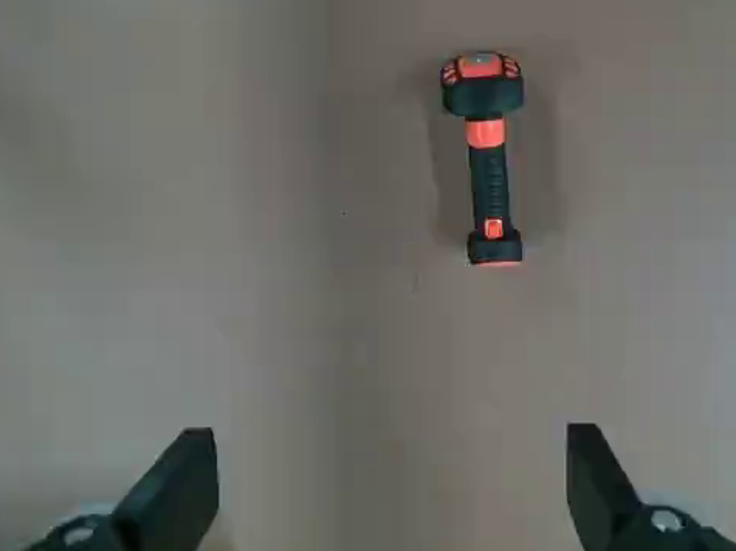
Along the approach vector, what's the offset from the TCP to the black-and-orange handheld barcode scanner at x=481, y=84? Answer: Along the gripper's pointing direction, the black-and-orange handheld barcode scanner at x=481, y=84 lies ahead of the fingertips by 34.9 cm.
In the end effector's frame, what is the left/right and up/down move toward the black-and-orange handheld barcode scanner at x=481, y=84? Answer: In the gripper frame, pointing the fingers straight at the black-and-orange handheld barcode scanner at x=481, y=84 calls for a shift of 4.9 cm right and 12.5 cm up.
